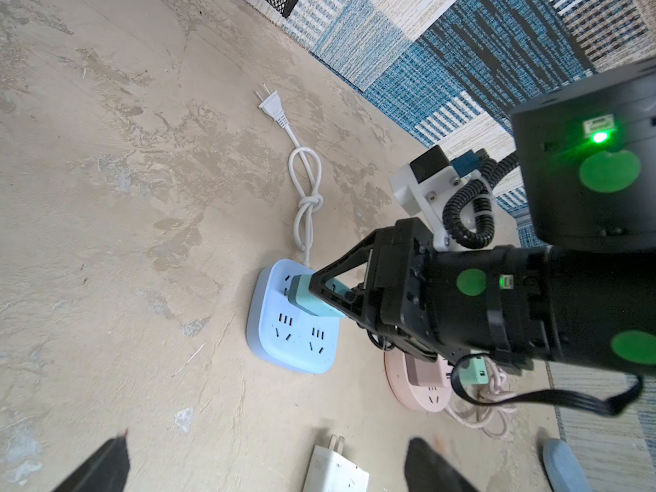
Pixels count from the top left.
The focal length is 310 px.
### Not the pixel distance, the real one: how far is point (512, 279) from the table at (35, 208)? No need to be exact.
32 cm

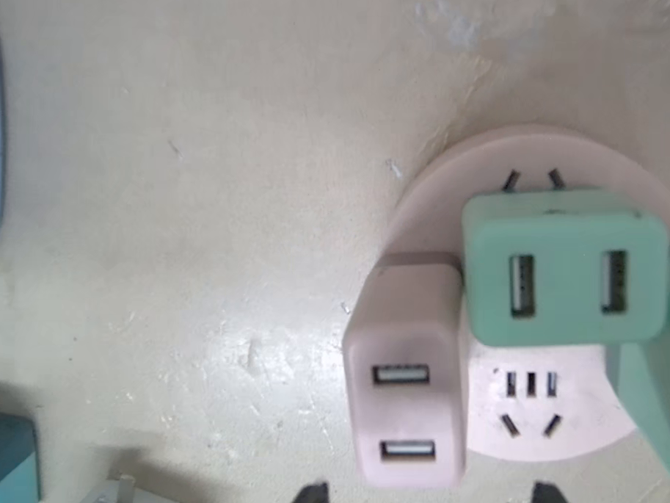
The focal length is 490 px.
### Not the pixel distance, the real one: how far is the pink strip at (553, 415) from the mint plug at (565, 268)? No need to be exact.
8 cm

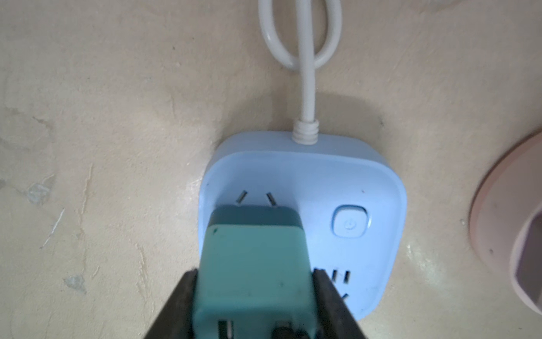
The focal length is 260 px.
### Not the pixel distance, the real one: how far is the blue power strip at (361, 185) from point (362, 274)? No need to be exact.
5 cm

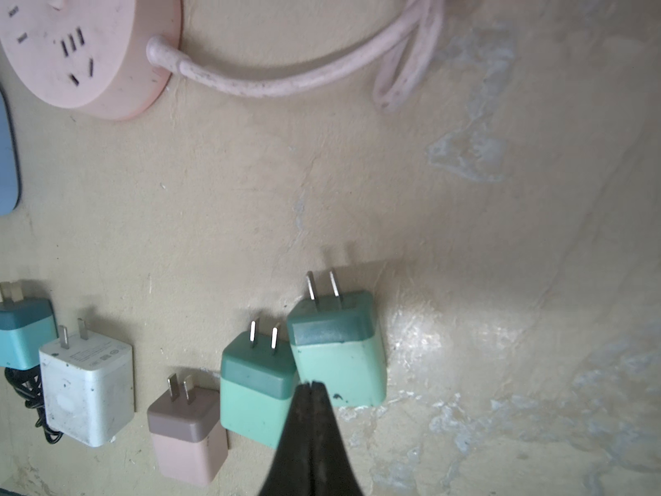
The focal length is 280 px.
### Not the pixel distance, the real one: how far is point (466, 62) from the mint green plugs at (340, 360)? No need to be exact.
13 cm

